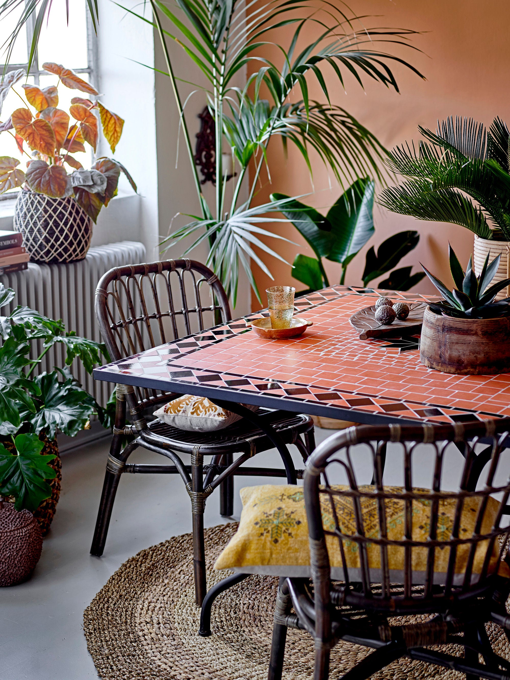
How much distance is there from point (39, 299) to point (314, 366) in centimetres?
165

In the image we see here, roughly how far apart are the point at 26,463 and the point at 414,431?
1.56 m

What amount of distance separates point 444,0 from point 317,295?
1841 millimetres

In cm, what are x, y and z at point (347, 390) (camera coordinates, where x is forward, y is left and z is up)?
(179, -22, -12)

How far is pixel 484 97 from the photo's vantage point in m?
3.64

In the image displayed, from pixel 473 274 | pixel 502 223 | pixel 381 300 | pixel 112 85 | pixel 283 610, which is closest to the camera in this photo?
pixel 283 610

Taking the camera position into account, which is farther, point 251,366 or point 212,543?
point 212,543

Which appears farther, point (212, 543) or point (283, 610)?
point (212, 543)

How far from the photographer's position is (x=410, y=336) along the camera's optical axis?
7.41 ft

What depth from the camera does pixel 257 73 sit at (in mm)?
3648

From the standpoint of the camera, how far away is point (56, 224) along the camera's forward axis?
10.6 feet

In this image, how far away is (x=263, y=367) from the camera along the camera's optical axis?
1.97 metres

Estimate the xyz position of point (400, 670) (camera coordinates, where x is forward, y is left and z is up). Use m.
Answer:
(2.00, -0.38, -0.87)

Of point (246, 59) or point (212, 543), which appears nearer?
point (212, 543)

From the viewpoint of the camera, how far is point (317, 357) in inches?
80.7

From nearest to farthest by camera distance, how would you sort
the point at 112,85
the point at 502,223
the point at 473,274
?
the point at 473,274 < the point at 502,223 < the point at 112,85

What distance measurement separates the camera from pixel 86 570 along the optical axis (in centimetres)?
252

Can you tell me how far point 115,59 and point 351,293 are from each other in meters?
1.86

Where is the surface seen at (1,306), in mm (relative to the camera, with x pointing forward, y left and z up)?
(2582, 861, 114)

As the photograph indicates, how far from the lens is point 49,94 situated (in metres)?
3.18

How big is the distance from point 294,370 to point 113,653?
0.93 m

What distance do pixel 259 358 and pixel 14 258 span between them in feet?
4.75

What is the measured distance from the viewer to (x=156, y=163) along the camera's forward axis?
3.77 m
